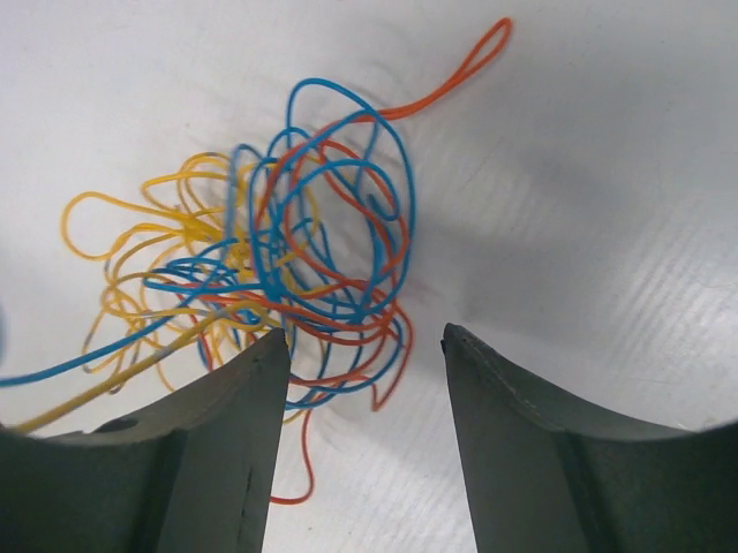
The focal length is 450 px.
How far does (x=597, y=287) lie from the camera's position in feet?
0.466

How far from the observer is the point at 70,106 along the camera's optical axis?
0.219m

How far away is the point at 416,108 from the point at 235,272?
91 millimetres

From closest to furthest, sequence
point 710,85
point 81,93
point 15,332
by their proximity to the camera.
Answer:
point 710,85 → point 81,93 → point 15,332

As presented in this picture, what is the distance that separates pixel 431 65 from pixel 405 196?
44mm

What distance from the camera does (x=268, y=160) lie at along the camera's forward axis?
176 millimetres

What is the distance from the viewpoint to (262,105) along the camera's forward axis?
17.8cm

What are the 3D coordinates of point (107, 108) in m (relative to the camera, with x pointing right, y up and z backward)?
(-0.124, 0.082, -0.210)

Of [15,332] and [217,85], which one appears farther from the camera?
[15,332]

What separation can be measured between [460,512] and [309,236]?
0.400 feet

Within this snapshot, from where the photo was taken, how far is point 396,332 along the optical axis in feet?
0.558

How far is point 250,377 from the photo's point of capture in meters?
0.101

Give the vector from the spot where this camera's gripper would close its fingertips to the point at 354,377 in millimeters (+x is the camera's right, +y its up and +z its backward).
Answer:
(-5, -20, -27)

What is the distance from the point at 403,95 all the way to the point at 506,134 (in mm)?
39

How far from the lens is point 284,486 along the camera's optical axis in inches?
8.18

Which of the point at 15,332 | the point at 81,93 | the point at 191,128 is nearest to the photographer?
the point at 191,128

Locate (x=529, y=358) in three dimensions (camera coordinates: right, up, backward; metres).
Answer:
(0.055, -0.026, -0.154)

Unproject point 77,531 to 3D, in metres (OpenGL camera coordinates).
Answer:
(-0.031, -0.027, -0.048)

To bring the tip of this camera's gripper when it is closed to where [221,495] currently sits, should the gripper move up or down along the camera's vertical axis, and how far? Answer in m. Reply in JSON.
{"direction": "down", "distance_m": 0.021}

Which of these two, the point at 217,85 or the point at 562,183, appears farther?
the point at 217,85

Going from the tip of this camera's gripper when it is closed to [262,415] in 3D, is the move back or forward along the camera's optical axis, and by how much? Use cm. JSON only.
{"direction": "back", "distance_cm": 3.9}

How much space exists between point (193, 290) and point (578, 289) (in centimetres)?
14.3

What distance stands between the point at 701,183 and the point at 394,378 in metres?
0.118

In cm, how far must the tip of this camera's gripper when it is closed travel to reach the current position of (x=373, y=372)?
3.4

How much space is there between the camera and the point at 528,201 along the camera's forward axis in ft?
0.478

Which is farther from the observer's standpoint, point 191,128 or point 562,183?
point 191,128

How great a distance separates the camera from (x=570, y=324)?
14.7 cm
